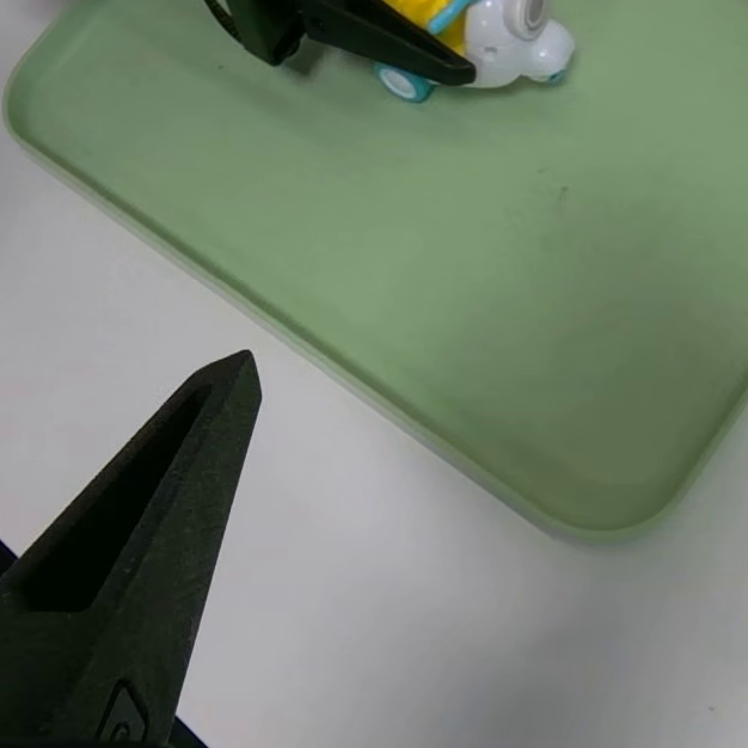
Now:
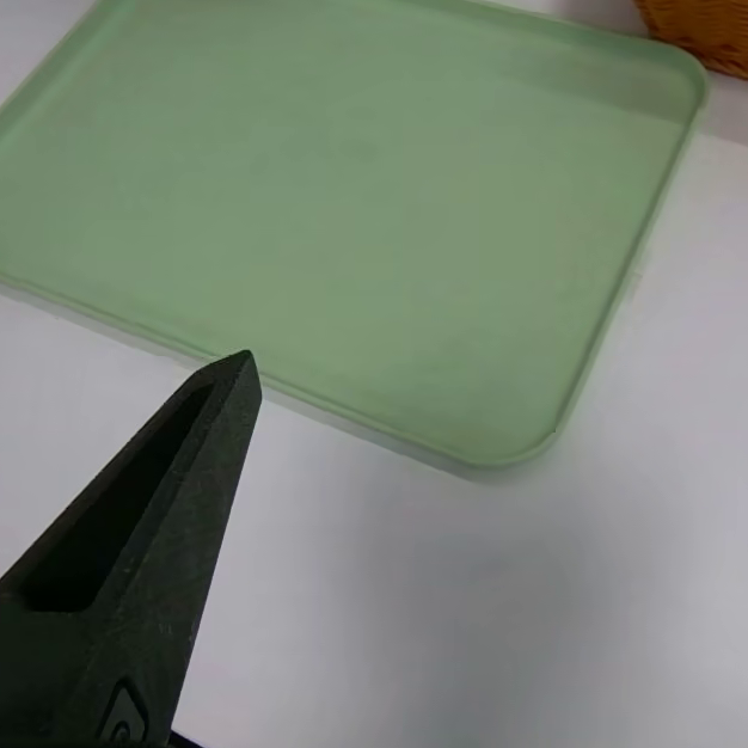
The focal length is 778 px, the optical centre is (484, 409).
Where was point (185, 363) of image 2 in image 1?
[265, 326]
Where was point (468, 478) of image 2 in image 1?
[557, 537]
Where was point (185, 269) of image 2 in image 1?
[279, 206]
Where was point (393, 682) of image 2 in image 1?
out of view
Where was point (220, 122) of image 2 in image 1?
hidden
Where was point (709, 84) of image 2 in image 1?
out of view
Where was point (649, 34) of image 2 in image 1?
out of view
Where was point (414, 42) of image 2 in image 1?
out of view
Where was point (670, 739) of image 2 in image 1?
out of view
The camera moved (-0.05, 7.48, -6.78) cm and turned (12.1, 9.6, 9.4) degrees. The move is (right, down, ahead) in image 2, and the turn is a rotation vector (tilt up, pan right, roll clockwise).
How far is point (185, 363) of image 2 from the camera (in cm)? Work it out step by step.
Match in image 1: (265, 326)
Lens distortion: small
Without the rotation = (265, 326) rotated by (-12.1, -9.6, -9.4) degrees = (117, 541)
Parallax in y = 541 - 363 = 178 px
Pixels from centre = 541 - 409 = 132 px
Depth = (focal length × move down - pixels from centre × move ahead) / parallax = (778 × 7.48 - 132 × (-6.78)) / 178 = (5819.44 - (-894.96)) / 178 = 6714.4 / 178 = 37.7 cm
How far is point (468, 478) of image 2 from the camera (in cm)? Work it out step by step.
Match in image 1: (557, 537)
Lens distortion: small
Without the rotation = (557, 537) rotated by (-12.1, -9.6, -9.4) degrees = (462, 709)
Parallax in y = 709 - 478 = 231 px
Pixels from centre = 709 - 409 = 300 px
Depth = (focal length × move down - pixels from centre × move ahead) / parallax = (778 × 7.48 - 300 × (-6.78)) / 231 = (5819.44 - (-2034)) / 231 = 7853.44 / 231 = 34.0 cm
